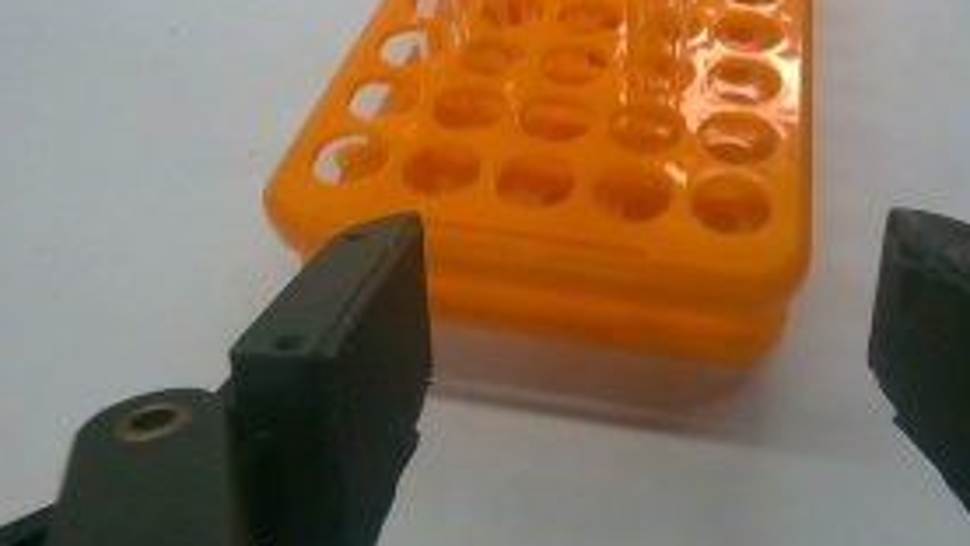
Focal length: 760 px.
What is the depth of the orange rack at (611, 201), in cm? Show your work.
True span ≈ 12.4 cm
Edges: (316, 106), (807, 106)
Apparent span = 807 − 316 = 491 px
Distance = focal length × true span ÷ apparent span = 760 × 12.4 ÷ 491 = 19.2 cm
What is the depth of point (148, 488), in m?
0.060
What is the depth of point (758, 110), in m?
0.190
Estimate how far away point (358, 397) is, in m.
0.077
